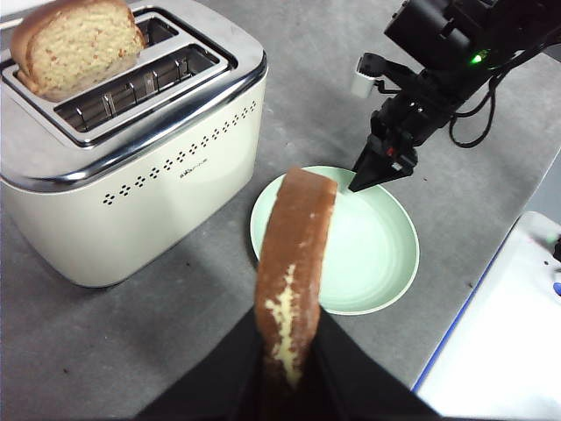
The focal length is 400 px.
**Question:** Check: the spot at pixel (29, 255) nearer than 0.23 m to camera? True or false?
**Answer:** false

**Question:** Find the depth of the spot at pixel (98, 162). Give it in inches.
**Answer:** 10.9 in.

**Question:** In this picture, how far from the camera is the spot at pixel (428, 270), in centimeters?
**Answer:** Its depth is about 48.9 cm.

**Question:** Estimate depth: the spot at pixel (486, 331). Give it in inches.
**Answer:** About 17.8 in.

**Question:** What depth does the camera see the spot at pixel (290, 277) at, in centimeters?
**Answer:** That's 8.2 cm.

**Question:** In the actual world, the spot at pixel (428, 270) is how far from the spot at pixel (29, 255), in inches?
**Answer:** Straight line: 17.7 in.

